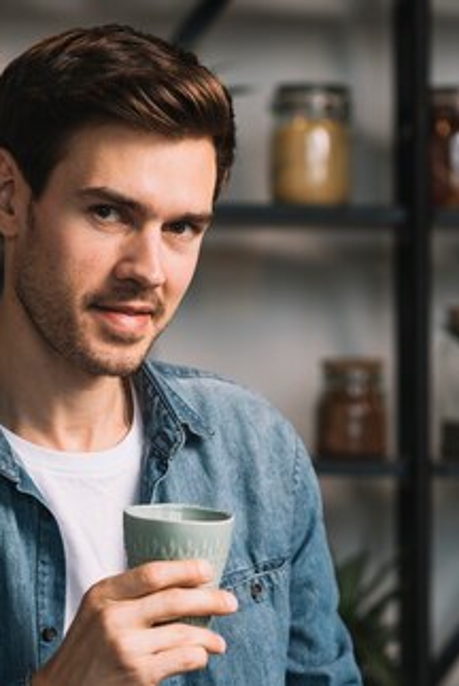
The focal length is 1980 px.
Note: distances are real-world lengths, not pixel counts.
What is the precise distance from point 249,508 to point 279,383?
1565 mm

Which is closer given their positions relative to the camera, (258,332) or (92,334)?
(92,334)

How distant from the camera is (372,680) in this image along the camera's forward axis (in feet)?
9.86

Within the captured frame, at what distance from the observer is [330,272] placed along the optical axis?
337 centimetres

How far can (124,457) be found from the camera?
5.71 ft

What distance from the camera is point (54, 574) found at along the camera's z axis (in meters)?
1.65

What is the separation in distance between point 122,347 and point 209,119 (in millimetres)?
200

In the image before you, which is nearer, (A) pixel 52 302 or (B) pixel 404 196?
(A) pixel 52 302

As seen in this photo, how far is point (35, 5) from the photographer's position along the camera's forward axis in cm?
335

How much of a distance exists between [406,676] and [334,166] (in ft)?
2.70

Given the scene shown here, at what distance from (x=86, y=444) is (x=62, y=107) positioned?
0.99ft

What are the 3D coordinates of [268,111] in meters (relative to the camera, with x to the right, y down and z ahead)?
(0.07, -0.39, 3.36)

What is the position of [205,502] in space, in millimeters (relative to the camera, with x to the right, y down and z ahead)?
(-22, 144, 1789)

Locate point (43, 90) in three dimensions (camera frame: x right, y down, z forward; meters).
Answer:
(-0.15, -0.21, 1.64)

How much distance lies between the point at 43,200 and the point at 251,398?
1.15 ft

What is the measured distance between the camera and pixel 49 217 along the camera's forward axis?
5.36 ft

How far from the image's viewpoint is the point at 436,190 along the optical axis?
317 centimetres

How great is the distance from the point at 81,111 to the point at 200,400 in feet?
1.12

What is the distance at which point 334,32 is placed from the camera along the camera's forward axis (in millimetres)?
3380

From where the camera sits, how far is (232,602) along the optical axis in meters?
1.35

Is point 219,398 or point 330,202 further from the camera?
point 330,202
